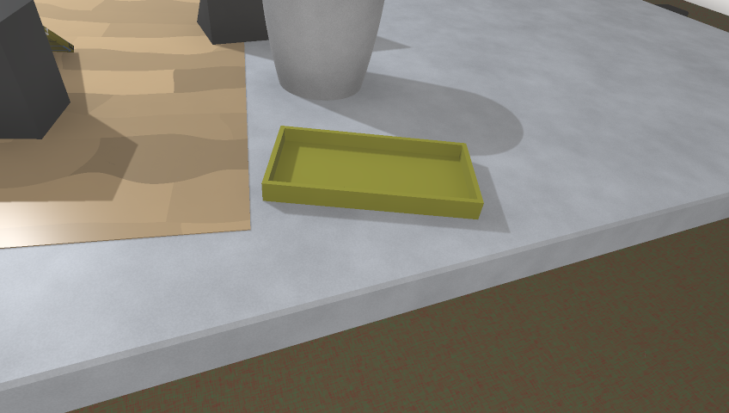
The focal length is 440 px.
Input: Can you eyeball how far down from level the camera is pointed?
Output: 40 degrees
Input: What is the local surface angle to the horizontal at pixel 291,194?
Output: 90 degrees
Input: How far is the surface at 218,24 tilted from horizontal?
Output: 90 degrees
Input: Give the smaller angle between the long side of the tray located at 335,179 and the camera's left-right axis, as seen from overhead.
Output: 1 degree
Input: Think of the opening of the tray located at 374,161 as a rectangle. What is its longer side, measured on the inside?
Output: 11.6 centimetres
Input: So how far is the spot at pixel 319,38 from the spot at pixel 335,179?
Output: 10.9 centimetres
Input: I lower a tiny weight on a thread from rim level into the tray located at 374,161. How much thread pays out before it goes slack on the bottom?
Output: 0.9 centimetres
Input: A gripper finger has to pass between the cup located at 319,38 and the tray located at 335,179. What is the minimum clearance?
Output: 6.1 centimetres
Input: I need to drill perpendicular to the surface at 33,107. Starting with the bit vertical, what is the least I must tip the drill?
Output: 90 degrees
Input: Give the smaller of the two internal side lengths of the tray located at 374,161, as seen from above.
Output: 5.6 centimetres
